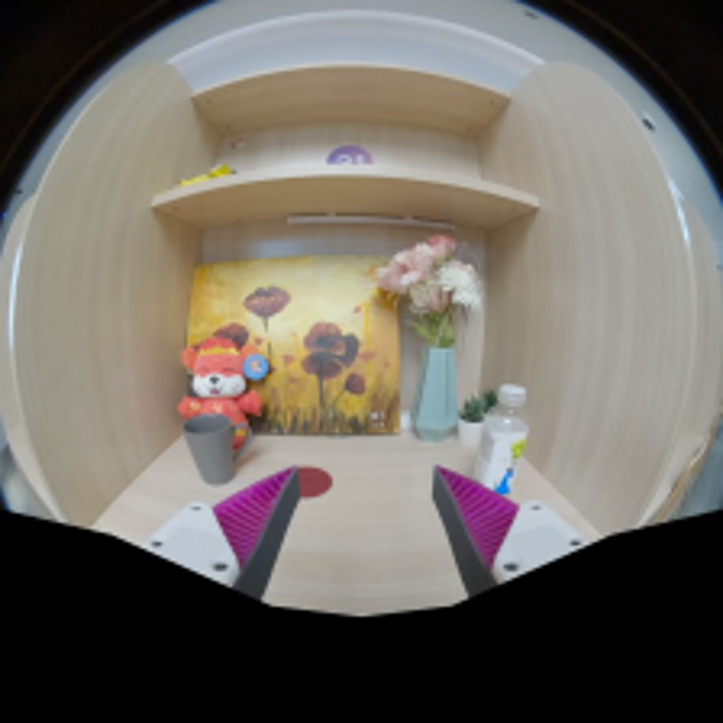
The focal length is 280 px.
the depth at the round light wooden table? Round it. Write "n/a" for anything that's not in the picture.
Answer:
n/a
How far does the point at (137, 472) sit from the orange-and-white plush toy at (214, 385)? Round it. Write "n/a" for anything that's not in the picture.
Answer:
Somewhere around 24 centimeters.
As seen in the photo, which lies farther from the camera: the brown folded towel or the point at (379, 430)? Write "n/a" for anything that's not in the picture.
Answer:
n/a
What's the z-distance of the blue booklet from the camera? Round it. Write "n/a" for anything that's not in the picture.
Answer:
n/a
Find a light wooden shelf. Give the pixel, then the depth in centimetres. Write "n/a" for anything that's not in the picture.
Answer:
(340, 195), 47 centimeters
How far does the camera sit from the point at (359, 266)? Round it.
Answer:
61 centimeters or so.
